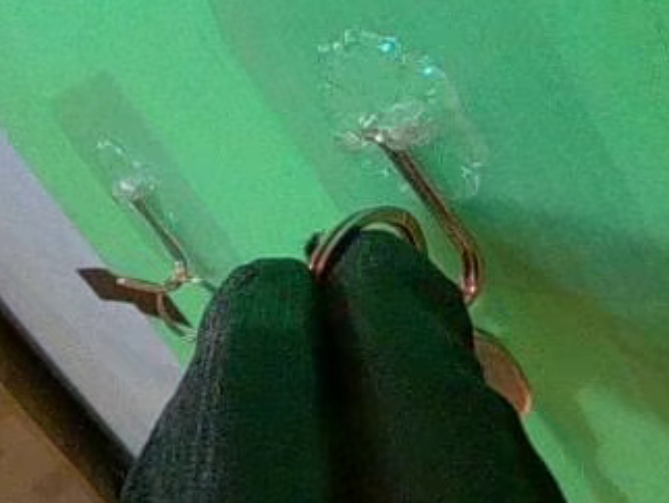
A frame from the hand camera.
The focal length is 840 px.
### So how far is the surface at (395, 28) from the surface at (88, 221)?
6.3 in

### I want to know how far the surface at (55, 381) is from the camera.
29.8 in

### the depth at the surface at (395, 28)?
3.6 in

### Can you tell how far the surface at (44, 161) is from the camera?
8.7 in

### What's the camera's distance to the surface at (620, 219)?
3.5 in

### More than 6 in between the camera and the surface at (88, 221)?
yes

